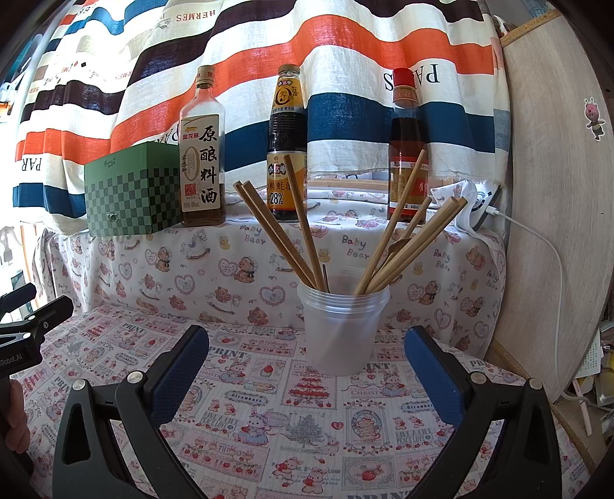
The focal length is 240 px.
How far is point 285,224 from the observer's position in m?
0.304

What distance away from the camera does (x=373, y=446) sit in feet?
0.479

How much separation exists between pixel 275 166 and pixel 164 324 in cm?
29.7

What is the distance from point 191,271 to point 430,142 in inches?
15.84

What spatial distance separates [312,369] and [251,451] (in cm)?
12.7

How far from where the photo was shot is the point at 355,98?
0.252 m

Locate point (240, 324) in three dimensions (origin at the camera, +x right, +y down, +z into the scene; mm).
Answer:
(-100, 99, 337)

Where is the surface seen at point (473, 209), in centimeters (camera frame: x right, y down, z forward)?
(27.0, -8.1, 30.7)

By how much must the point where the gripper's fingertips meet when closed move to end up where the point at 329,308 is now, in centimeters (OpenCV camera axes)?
(1.9, 0.8, 8.1)

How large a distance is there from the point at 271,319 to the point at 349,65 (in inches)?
14.91

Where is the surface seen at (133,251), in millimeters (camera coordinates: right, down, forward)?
(-285, -11, 311)

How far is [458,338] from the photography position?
1.078 feet

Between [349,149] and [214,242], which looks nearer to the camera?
[349,149]

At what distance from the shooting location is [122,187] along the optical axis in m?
0.258

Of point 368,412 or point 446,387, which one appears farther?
point 368,412

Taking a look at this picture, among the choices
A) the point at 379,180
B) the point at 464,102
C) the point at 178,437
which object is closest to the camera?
the point at 178,437

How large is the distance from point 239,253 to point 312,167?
14.8cm

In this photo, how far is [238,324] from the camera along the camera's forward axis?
338 mm

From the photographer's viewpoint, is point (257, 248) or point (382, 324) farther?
point (382, 324)

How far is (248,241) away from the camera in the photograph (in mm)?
300

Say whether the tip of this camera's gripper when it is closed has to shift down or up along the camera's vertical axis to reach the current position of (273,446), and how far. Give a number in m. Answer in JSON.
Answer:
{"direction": "down", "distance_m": 0.119}

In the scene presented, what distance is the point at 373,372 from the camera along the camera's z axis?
0.243 m

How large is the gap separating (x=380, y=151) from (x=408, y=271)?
0.183m

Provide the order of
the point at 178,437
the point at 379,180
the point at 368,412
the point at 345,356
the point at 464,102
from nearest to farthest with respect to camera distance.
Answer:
1. the point at 178,437
2. the point at 368,412
3. the point at 345,356
4. the point at 464,102
5. the point at 379,180

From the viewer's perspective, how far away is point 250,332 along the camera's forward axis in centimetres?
31.9

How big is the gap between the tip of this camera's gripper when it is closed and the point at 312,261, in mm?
73

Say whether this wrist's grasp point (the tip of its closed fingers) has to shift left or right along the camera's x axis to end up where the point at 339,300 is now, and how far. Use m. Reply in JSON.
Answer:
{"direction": "right", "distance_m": 0.028}
